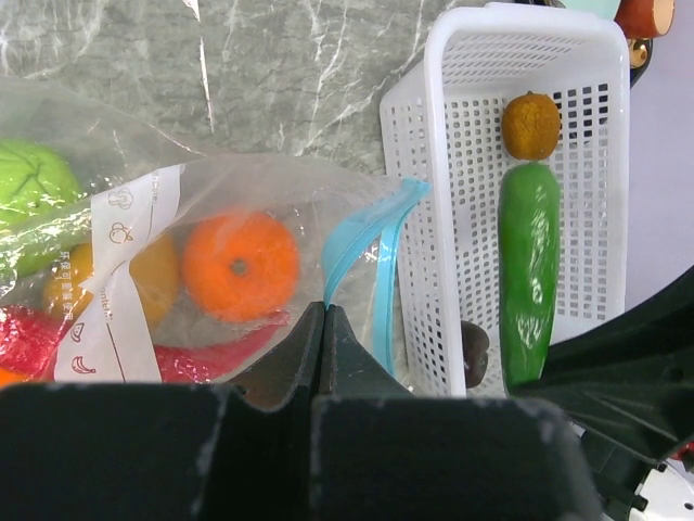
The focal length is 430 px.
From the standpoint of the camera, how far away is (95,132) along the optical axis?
257mm

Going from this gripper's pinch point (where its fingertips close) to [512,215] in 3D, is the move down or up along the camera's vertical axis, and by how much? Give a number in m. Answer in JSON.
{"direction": "up", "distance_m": 0.043}

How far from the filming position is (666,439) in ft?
0.720

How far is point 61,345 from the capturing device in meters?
0.201

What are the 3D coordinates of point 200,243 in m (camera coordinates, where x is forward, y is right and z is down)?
(0.256, -0.088, -0.012)

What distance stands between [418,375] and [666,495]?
0.284m

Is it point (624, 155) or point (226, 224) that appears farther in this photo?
point (624, 155)

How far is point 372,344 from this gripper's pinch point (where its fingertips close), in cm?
25.4

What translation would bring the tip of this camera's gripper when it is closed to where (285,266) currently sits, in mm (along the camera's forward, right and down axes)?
(132, -33, -16)

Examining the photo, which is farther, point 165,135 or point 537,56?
point 537,56

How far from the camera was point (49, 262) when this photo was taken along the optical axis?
0.204 m

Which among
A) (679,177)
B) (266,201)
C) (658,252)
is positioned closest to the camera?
(266,201)

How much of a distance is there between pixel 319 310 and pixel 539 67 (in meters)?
0.397

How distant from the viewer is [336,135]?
353mm

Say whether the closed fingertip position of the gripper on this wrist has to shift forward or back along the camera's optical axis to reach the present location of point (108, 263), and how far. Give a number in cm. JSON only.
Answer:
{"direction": "forward", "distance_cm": 6.2}

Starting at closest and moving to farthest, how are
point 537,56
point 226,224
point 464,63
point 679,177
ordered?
point 226,224
point 464,63
point 537,56
point 679,177

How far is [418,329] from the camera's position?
0.380 metres

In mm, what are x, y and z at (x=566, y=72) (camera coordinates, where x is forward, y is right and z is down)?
(414, 218, -188)

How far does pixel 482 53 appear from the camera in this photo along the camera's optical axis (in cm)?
33.8

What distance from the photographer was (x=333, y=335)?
0.363 feet

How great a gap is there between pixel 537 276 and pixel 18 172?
0.270 metres

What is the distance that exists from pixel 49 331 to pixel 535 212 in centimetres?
24.9

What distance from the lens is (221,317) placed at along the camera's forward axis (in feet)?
0.870

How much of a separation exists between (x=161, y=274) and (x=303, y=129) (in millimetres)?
161

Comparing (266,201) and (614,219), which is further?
(614,219)

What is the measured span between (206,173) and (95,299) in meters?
0.110

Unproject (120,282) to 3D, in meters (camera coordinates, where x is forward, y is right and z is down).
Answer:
(0.215, -0.115, 0.010)
